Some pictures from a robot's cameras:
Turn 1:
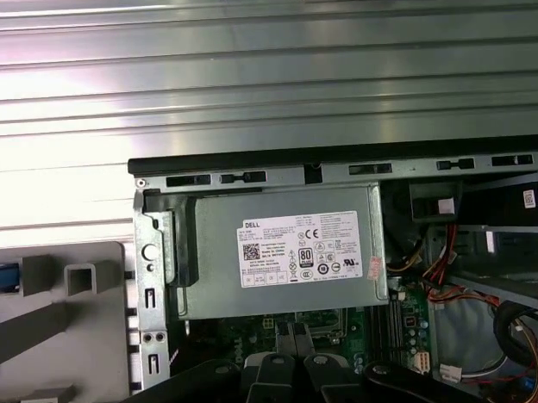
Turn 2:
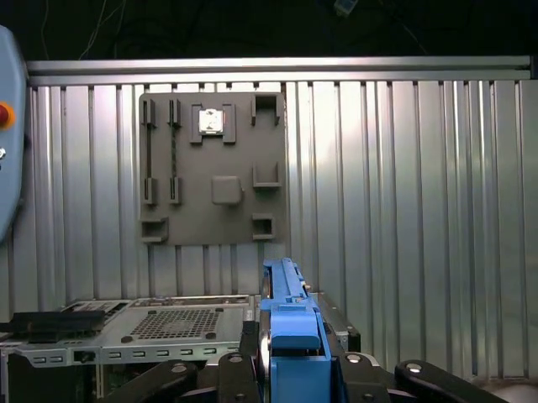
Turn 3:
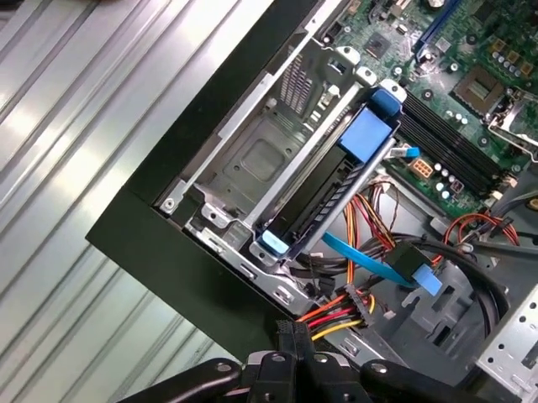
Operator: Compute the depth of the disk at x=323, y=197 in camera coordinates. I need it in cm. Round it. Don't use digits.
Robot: Twenty centimetres
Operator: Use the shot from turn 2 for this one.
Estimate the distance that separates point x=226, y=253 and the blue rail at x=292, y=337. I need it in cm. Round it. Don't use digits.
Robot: Thirty-seven centimetres
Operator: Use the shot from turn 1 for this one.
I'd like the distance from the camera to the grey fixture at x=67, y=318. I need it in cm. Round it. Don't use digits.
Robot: Thirty-six centimetres
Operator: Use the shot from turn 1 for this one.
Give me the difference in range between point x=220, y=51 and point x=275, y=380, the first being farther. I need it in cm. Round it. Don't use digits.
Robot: Twenty-nine centimetres
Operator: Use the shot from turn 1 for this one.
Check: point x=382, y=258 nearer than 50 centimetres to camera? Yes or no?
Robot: Yes
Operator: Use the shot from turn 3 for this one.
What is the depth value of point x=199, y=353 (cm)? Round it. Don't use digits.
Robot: Thirty-five centimetres
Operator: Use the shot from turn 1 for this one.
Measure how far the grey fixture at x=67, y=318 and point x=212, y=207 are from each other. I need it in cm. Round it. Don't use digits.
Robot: Twenty-six centimetres
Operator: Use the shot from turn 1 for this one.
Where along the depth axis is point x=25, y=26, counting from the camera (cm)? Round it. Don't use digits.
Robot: Thirty-eight centimetres
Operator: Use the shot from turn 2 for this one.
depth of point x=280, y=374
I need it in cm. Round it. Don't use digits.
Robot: Twelve centimetres
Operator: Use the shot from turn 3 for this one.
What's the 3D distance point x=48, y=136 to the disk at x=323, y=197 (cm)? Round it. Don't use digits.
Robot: Thirty-one centimetres
